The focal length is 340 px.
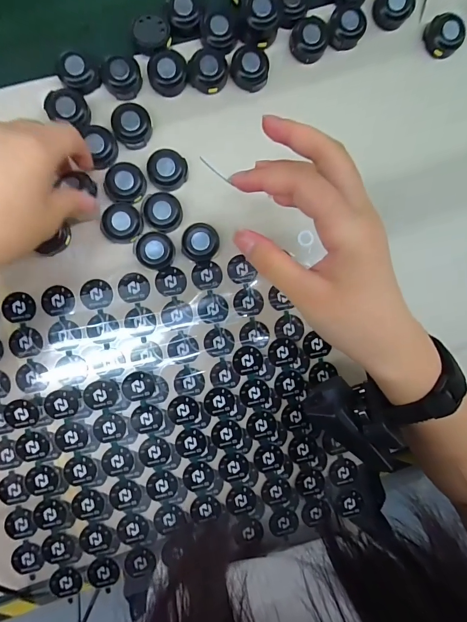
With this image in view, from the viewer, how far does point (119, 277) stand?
26.8cm

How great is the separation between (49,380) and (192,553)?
177mm

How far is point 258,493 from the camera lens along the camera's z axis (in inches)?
10.88

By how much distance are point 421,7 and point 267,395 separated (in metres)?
0.340

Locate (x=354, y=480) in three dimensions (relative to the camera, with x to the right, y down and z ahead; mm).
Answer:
(101, 142, 284)

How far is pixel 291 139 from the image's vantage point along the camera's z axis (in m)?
0.180

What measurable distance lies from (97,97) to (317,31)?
0.178 metres

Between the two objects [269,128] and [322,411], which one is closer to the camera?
[269,128]

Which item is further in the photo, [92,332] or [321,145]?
[92,332]

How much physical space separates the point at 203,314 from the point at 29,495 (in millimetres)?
193

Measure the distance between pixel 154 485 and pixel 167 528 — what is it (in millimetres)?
35

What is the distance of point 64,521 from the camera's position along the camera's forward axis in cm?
26.5

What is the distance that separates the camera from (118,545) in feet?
0.876

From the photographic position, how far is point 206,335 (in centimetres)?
27.4

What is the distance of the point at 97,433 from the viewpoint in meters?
0.266

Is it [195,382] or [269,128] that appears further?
[195,382]

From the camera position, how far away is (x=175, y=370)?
0.272 meters

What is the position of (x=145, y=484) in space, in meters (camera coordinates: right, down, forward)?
(-0.070, 0.137, 0.270)

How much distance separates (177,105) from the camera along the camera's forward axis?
27.2cm

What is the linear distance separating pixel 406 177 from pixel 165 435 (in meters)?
0.347

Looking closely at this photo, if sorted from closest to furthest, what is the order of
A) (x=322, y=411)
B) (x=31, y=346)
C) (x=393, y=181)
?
(x=322, y=411) < (x=31, y=346) < (x=393, y=181)

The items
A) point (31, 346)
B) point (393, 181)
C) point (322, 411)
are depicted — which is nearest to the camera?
point (322, 411)

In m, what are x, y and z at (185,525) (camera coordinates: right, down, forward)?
(-0.038, 0.171, 0.271)
